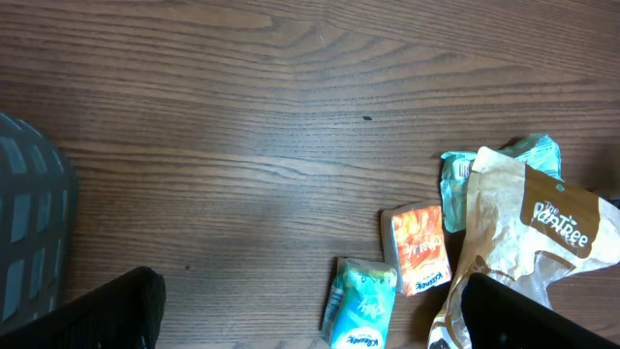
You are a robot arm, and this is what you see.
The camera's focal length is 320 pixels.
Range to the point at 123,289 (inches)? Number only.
3.1
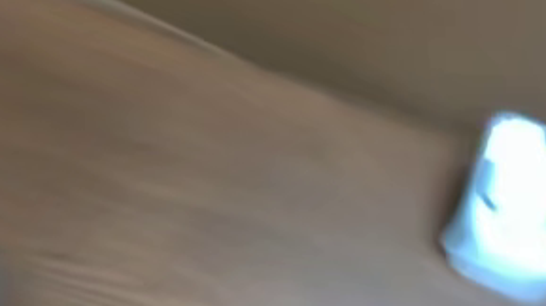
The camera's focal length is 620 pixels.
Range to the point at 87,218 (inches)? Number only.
21.3
